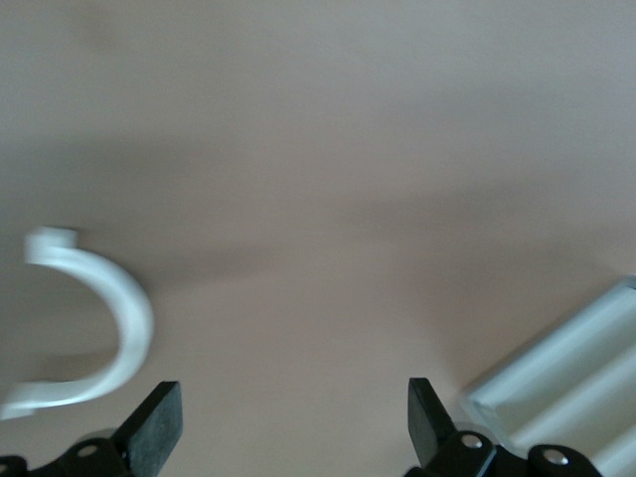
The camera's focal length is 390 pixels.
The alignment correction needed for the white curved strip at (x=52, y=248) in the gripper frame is two hundred twenty-six millimetres left and forty-two millimetres up.
